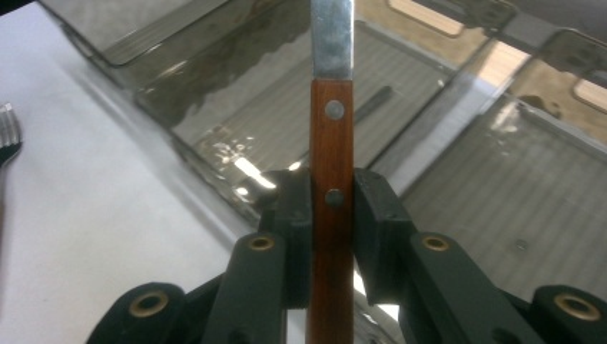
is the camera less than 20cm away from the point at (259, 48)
No
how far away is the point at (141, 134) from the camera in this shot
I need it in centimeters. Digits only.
29.0
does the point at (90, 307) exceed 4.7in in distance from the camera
Yes
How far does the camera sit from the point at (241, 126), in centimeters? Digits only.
28.7
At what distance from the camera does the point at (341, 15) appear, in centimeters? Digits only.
9.2
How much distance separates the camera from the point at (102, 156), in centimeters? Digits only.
27.8
